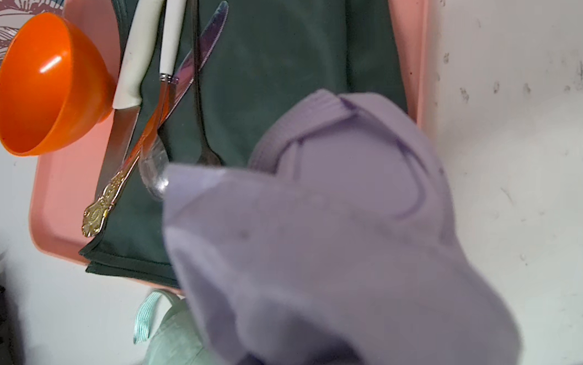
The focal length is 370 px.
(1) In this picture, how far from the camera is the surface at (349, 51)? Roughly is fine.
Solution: Approximately 22 cm
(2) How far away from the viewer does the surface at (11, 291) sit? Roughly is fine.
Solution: Approximately 44 cm
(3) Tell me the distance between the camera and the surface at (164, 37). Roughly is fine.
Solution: Approximately 32 cm
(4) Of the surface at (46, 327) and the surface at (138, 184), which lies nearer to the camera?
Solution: The surface at (138, 184)
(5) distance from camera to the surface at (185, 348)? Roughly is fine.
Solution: Approximately 25 cm
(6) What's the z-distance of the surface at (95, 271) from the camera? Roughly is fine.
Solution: Approximately 34 cm
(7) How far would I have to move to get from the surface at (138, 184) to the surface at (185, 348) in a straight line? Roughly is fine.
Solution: Approximately 14 cm
